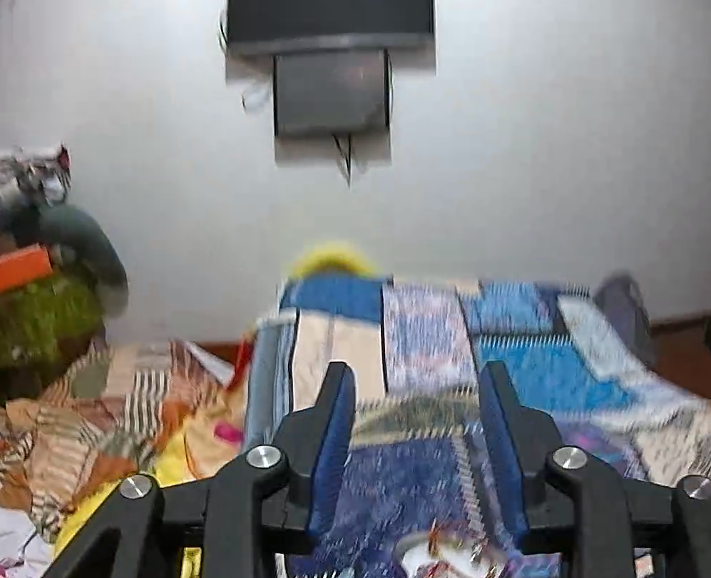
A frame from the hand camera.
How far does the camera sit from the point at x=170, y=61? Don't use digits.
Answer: One hundred thirty-nine centimetres
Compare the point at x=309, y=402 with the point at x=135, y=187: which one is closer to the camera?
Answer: The point at x=309, y=402
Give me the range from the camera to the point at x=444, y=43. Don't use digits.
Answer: One hundred thirty-eight centimetres
